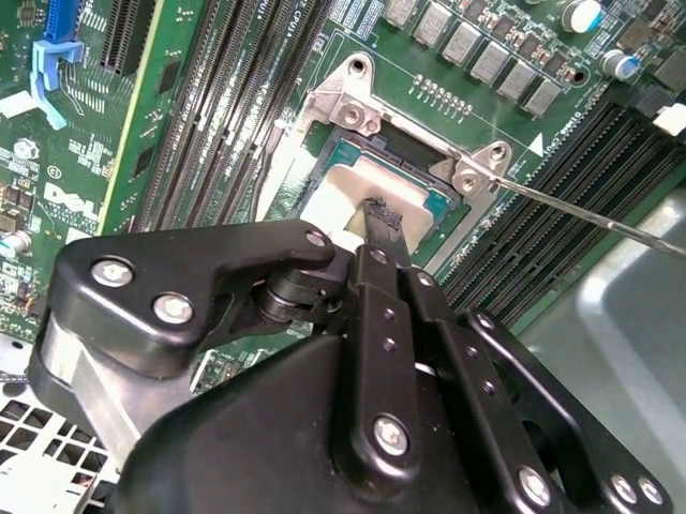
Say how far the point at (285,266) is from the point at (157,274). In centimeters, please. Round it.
3 cm
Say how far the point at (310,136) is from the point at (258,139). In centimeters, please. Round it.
2 cm
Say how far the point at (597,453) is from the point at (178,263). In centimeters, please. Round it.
9 cm
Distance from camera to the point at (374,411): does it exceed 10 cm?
nope
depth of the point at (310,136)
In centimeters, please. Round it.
15 cm
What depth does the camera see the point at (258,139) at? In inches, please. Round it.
6 in
